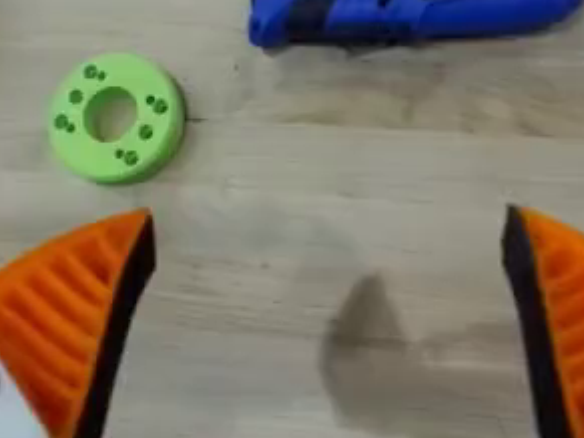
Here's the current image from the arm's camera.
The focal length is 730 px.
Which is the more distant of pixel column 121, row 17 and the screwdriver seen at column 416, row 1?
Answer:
pixel column 121, row 17
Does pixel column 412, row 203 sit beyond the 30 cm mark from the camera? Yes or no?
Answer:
yes
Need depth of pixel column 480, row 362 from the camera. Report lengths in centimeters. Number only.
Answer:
43.0
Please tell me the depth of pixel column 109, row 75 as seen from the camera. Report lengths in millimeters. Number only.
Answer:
488
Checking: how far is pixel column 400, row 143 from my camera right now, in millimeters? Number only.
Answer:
463
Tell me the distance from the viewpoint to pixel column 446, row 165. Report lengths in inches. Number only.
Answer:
17.9
